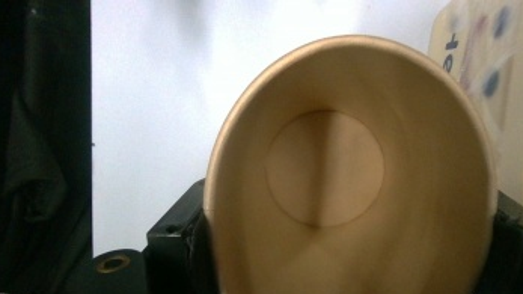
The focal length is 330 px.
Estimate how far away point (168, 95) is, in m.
0.26
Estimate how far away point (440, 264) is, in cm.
7.8
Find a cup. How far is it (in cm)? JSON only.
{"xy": [348, 226], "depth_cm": 13.6}
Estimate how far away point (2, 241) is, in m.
0.28
